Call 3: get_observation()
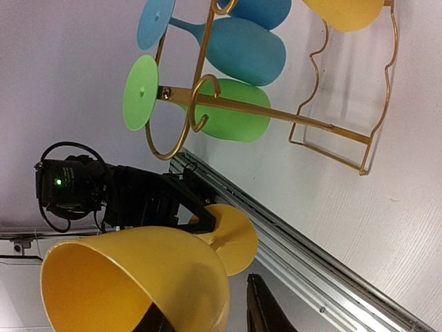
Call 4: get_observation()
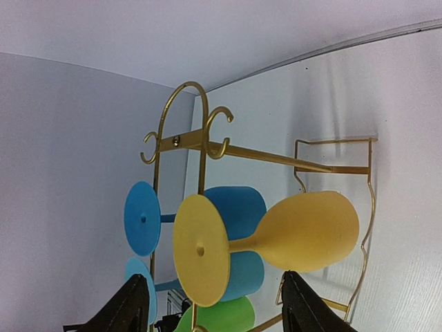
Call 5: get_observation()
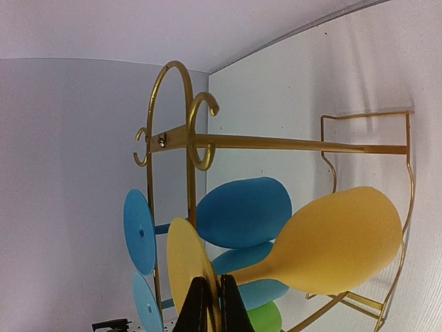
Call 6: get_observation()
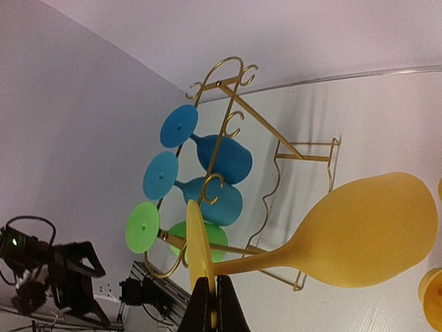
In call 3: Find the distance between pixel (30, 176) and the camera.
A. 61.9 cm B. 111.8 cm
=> A
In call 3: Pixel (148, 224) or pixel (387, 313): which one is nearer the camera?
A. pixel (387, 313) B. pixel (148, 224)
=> B
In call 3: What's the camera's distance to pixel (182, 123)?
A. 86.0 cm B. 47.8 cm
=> A
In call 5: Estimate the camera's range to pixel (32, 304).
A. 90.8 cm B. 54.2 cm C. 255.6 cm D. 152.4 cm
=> B
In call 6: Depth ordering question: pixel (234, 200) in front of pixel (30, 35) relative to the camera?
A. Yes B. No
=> A
